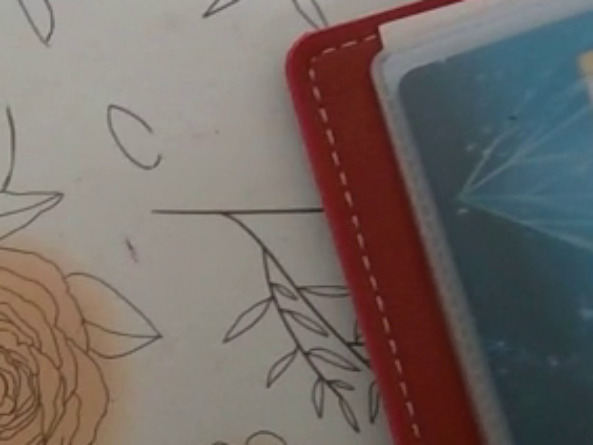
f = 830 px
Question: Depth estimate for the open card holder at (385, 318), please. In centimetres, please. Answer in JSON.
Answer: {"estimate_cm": 11.9}

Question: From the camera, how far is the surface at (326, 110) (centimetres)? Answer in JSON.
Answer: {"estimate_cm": 11.9}

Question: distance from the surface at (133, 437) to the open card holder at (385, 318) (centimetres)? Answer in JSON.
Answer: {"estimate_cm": 4.0}

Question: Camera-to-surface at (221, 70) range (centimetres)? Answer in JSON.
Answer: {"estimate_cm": 11.9}

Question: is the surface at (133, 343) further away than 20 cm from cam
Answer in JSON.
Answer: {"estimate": false}

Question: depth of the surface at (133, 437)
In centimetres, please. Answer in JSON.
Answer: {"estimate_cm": 11.8}

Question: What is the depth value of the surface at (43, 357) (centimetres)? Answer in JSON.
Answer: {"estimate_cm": 11.8}

